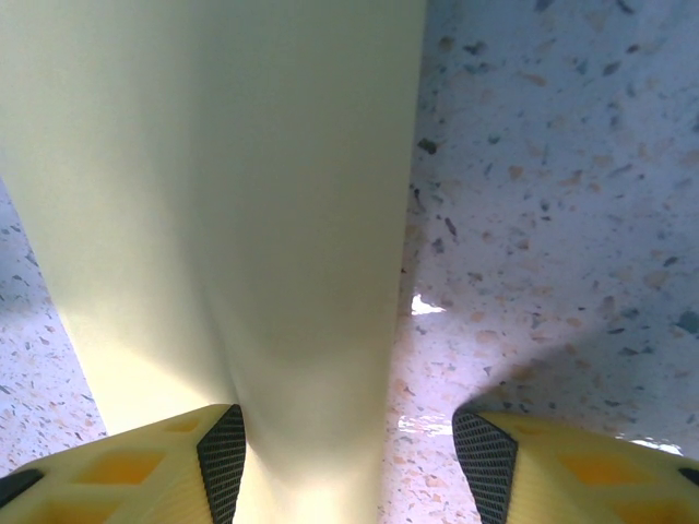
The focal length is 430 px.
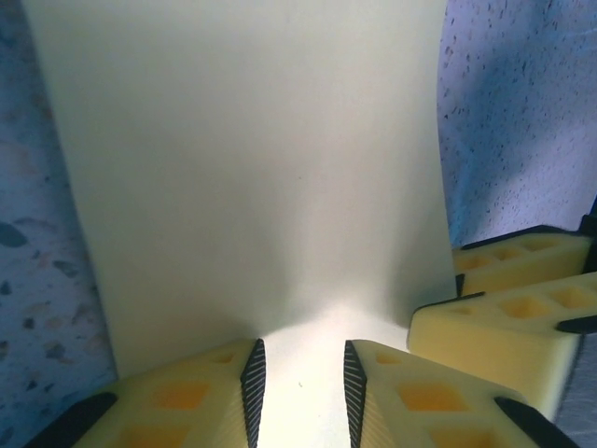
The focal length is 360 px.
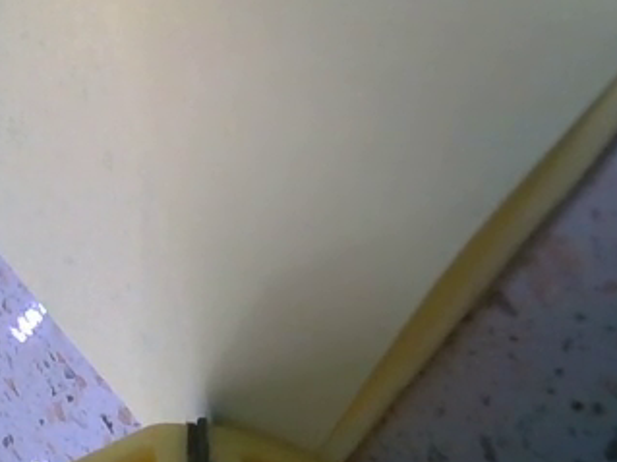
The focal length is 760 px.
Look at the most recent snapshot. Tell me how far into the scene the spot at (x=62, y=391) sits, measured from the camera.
115 mm
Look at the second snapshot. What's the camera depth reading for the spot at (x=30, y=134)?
48 mm
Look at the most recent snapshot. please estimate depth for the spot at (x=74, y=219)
100 mm
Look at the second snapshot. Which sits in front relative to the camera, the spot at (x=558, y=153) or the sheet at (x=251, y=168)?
the sheet at (x=251, y=168)
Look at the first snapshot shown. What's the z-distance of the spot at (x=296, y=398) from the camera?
100 mm
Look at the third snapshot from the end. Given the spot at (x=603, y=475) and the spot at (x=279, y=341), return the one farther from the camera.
the spot at (x=279, y=341)
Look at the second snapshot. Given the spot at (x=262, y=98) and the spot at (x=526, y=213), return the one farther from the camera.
the spot at (x=526, y=213)
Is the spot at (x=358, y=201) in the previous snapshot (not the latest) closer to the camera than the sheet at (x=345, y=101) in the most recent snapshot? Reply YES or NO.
NO
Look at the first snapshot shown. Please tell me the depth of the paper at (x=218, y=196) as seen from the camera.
79 mm
